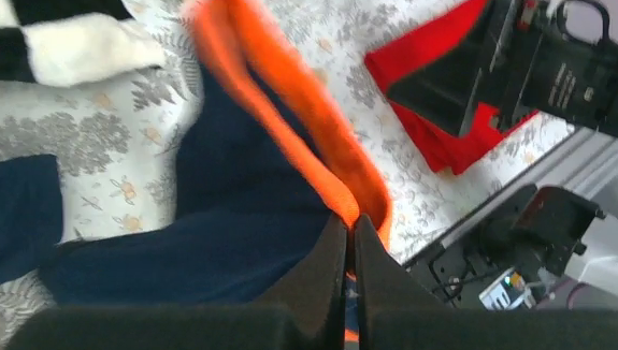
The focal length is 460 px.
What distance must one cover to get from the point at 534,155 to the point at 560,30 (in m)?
0.364

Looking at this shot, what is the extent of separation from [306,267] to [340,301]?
0.020m

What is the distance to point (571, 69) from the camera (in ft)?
0.969

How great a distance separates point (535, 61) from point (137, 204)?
389mm

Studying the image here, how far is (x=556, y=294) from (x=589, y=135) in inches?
9.85

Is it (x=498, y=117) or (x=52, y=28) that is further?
(x=52, y=28)

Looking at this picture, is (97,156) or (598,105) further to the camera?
(97,156)

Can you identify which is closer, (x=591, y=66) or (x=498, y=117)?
(x=591, y=66)

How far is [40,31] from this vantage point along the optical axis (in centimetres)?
38.6

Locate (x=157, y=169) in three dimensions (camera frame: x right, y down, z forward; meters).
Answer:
(-0.154, -0.006, 0.493)

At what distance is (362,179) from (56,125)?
41.6 centimetres

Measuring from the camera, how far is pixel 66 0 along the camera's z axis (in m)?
0.394

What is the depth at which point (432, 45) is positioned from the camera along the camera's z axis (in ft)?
1.904

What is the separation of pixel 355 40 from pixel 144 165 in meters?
0.292

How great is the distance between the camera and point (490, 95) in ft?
1.029

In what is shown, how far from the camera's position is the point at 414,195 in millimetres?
567

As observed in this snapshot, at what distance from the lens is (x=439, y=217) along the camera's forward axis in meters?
0.571

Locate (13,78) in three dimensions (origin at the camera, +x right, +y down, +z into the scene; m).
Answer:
(-0.242, -0.080, 0.405)

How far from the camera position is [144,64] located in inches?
18.18

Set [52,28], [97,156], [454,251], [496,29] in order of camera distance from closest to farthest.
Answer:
[496,29] < [52,28] < [97,156] < [454,251]

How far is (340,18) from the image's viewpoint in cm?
58.0

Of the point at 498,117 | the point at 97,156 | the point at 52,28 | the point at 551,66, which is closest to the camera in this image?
the point at 551,66

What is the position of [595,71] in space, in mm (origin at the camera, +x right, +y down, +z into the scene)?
(193, -70, 288)
